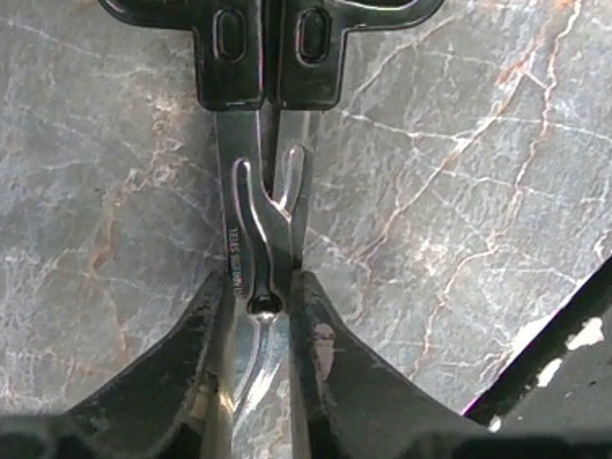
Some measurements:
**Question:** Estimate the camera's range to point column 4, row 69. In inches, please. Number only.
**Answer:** 5.2

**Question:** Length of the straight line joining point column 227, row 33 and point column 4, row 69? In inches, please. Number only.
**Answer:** 1.8

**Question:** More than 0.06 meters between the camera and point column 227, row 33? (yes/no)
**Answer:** Yes.

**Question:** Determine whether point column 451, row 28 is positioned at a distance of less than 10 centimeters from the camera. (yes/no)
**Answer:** No.

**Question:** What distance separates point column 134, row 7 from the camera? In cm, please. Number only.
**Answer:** 12.3

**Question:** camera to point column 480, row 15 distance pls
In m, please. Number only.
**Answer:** 0.130

